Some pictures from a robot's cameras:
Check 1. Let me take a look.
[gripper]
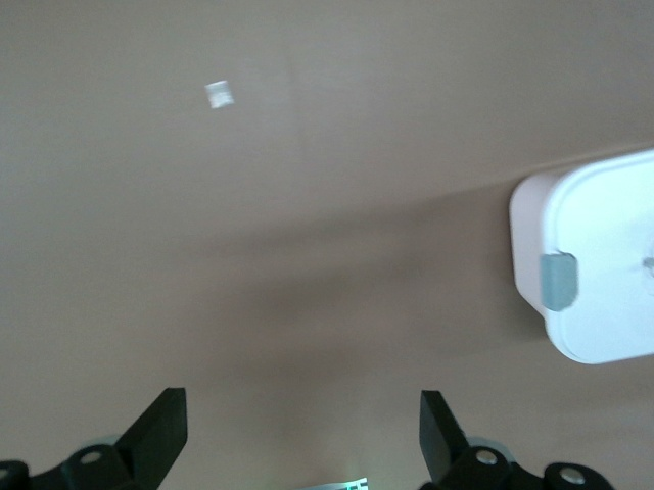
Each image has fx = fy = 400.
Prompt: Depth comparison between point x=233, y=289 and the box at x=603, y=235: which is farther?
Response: point x=233, y=289

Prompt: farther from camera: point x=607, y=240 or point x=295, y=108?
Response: point x=295, y=108

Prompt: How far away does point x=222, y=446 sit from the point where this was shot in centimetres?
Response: 64.0 cm

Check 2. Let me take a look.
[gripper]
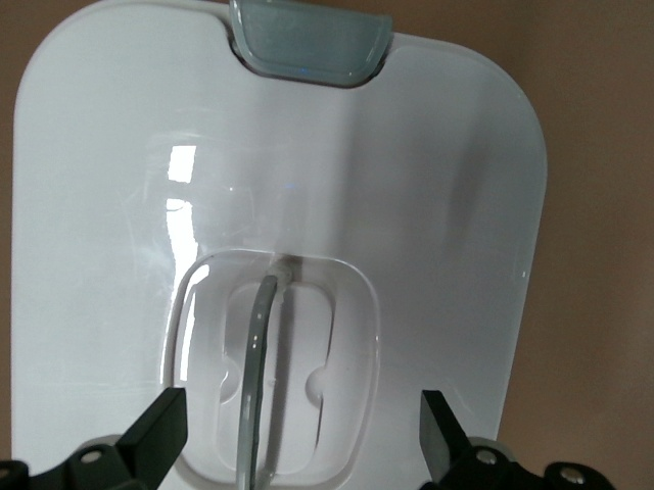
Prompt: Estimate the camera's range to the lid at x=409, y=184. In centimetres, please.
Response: 20.4 cm

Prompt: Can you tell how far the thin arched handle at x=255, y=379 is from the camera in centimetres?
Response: 19.5 cm

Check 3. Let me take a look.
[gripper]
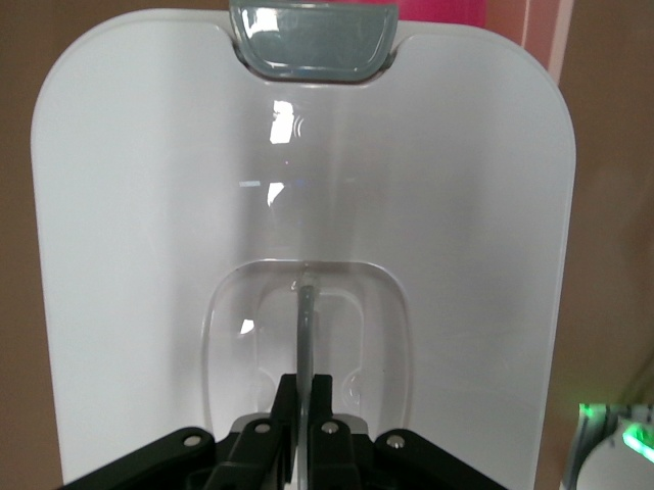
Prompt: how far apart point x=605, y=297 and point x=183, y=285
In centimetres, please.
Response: 57.1 cm

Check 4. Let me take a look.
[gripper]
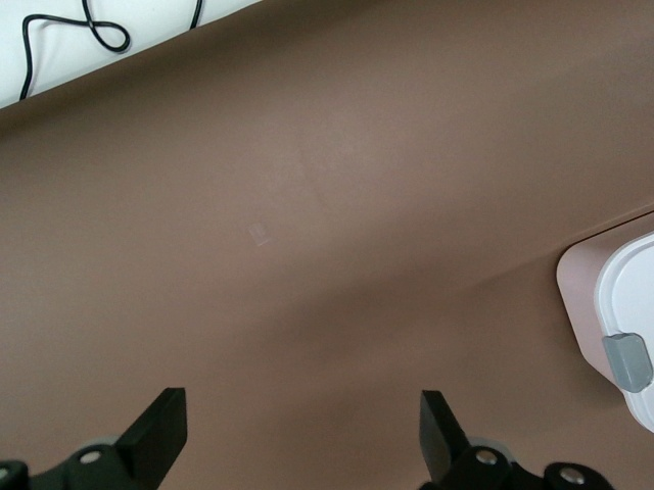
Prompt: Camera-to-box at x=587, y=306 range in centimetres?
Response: 45.6 cm

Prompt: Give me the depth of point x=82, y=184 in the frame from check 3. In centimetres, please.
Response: 16.5 cm

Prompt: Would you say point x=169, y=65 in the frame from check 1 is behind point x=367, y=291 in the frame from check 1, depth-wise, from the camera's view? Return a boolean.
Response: false

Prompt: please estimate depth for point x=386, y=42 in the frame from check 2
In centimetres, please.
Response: 19.0 cm

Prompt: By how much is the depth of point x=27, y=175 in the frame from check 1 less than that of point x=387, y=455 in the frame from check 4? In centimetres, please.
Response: 8.4 cm

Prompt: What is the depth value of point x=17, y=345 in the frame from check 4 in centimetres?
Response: 57.7 cm

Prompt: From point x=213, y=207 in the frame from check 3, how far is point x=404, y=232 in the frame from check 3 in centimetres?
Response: 8.5 cm

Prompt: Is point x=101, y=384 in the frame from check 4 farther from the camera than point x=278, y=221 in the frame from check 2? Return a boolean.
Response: true

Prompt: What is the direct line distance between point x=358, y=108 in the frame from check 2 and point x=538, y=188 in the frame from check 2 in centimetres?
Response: 10.7 cm

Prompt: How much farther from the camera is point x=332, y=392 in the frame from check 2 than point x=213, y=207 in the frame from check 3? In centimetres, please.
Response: 3.7 cm

